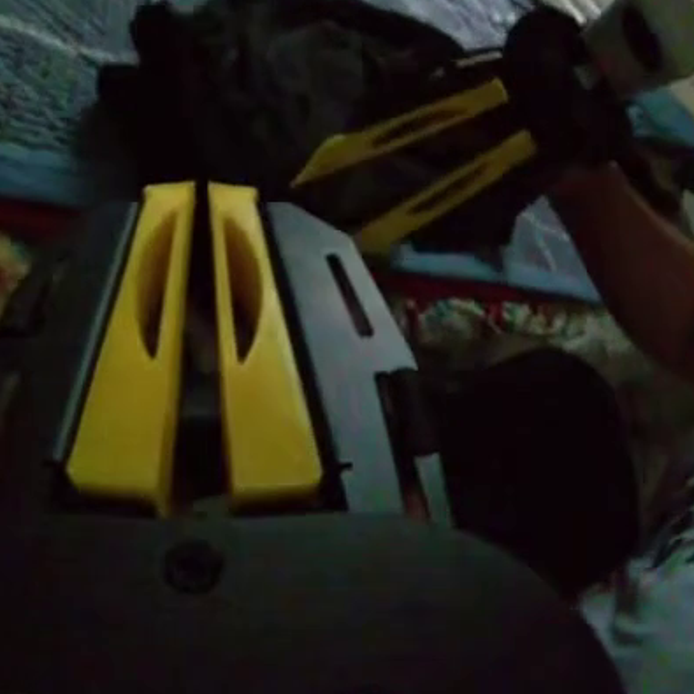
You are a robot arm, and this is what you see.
[request] Report the depth value at the spot at pixel 557,252.
a: 863mm
b: 511mm
[reply] a
[request] Is the spot at pixel 538,238 or is the spot at pixel 424,281 the farther one from the camera?
a: the spot at pixel 538,238
b: the spot at pixel 424,281
[reply] a
[request] In this image, which is closer: the spot at pixel 20,27 or the spot at pixel 355,20?
a: the spot at pixel 355,20
b: the spot at pixel 20,27
[reply] b
[request] So how far away from us is the spot at pixel 526,236 in this picture?
a: 779mm
b: 1596mm
c: 380mm
[reply] a
[request] Report the point-to-point distance between the spot at pixel 526,236 and the spot at pixel 355,20.
a: 432mm
b: 1074mm
c: 681mm
d: 274mm
[reply] a
[request] How far does the camera sit from the spot at pixel 334,9?
a: 621mm
b: 1335mm
[reply] a
